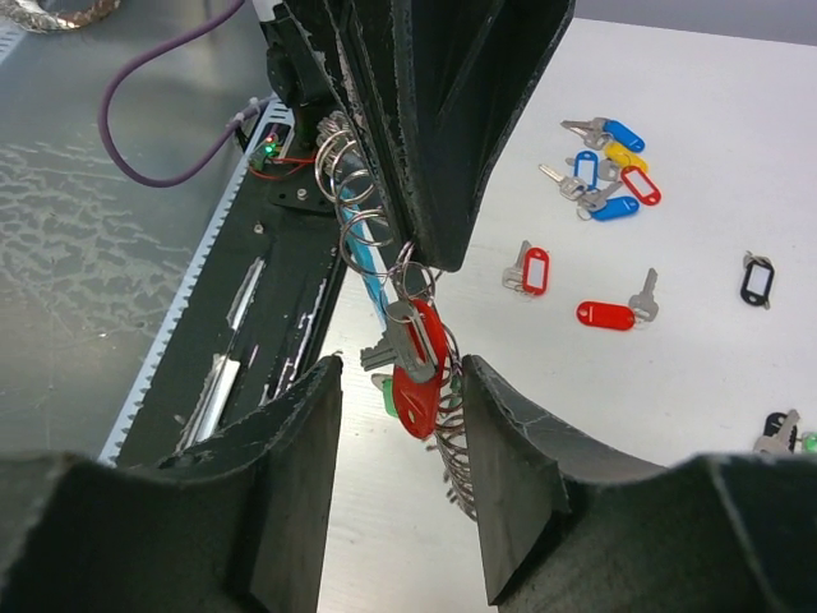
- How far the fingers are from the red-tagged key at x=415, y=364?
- 0.5 centimetres
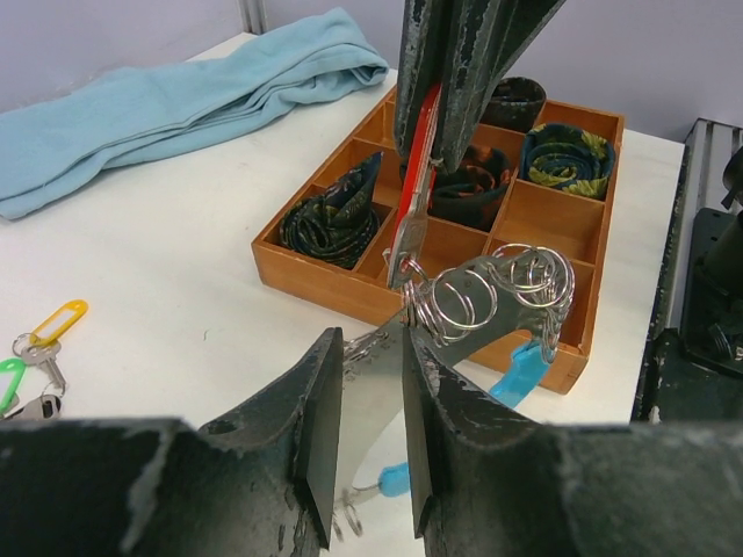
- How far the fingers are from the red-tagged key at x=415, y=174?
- 6.0 centimetres
